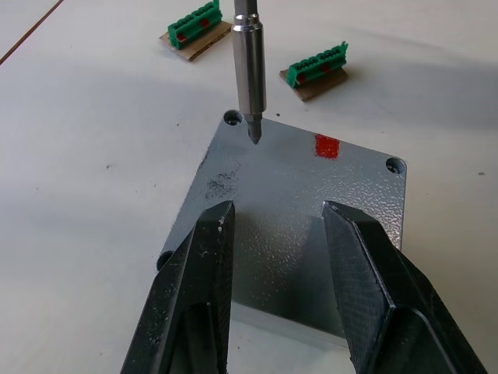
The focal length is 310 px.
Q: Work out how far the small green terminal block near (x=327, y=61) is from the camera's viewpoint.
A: 8.1 inches
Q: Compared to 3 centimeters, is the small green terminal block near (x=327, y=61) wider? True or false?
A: false
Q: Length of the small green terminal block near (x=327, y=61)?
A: 1.8 inches
